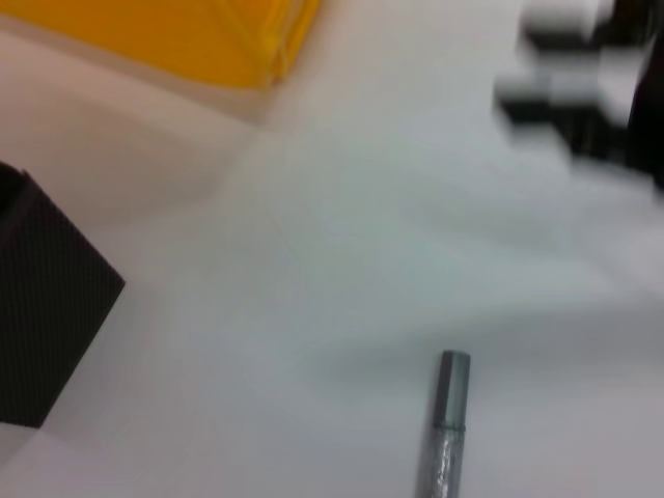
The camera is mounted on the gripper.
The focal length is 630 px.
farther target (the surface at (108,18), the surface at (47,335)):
The surface at (108,18).
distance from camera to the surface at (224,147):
304 mm.
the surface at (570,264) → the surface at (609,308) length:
25 mm.
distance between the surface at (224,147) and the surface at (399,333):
121 mm.
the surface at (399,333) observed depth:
274 mm.
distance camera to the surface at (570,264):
288 mm.
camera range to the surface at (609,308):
282 mm.
